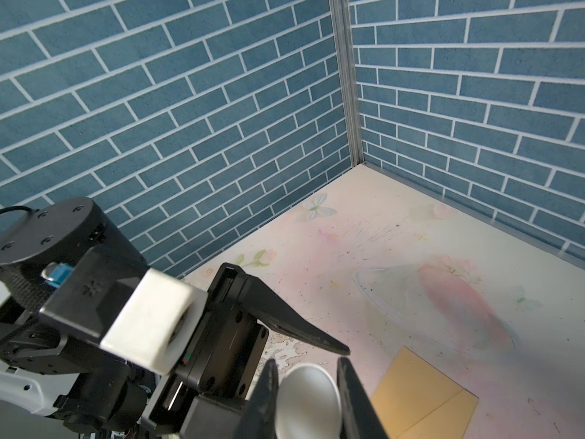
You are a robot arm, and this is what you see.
Input: Depth reading at the point at (382, 143)?
Output: About 29.2 in from the camera.
Input: Looking at this photo, what's the depth of the point at (581, 314)?
Output: Around 13.8 in.
Input: Where along the depth axis is the point at (563, 99), counting from the camera?
Output: Roughly 13.8 in.
